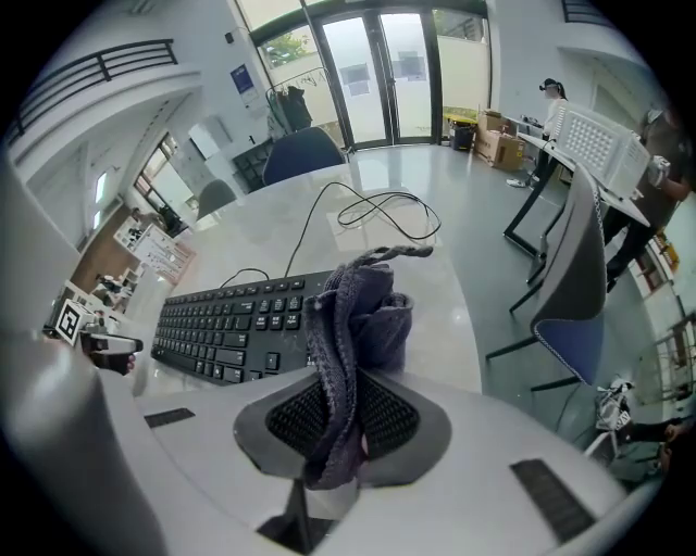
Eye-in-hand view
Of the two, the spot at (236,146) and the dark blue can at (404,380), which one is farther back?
No dark blue can in view.

